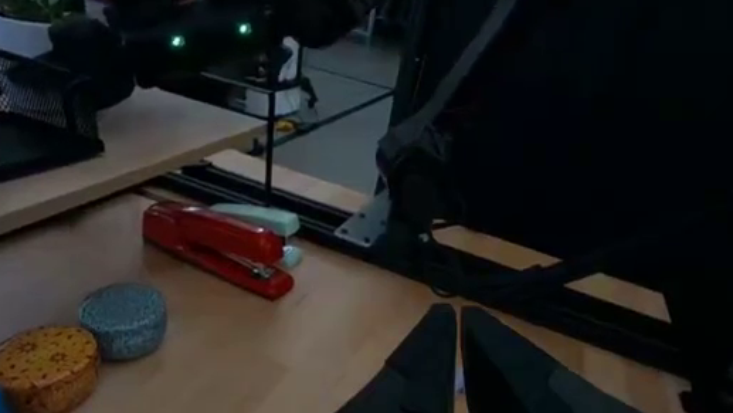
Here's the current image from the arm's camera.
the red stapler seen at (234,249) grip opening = 6 cm
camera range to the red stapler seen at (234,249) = 48 cm
